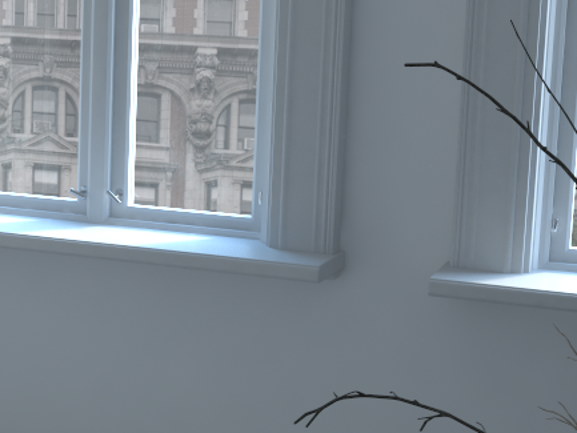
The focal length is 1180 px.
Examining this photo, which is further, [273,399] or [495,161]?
[273,399]

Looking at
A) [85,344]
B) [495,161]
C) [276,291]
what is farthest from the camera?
[85,344]

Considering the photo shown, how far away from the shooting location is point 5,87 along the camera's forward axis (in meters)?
3.37

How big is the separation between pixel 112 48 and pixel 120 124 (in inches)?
8.2

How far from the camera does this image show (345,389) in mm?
3081

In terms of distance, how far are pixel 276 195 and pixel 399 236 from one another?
0.33 meters

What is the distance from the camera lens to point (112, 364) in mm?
3288

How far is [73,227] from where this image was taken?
10.5 ft

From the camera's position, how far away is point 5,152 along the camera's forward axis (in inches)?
134

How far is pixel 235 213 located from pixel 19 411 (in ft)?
2.83

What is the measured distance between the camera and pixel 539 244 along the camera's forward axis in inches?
113

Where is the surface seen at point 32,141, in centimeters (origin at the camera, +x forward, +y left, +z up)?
(336, 73, 21)

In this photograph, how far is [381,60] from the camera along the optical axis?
2934mm

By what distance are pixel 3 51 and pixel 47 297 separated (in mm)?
710

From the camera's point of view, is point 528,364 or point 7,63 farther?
point 7,63

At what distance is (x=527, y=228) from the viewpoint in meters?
2.84

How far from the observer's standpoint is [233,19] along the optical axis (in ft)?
10.3

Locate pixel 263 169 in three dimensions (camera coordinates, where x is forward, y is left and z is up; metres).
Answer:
(3.13, 0.07, 0.12)

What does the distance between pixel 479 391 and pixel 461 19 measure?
93 cm

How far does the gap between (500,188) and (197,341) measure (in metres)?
0.93

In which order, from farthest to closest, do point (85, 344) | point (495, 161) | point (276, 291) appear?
point (85, 344)
point (276, 291)
point (495, 161)

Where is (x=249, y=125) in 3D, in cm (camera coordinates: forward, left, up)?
(315, 10, 24)

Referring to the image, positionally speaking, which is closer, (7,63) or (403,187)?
(403,187)
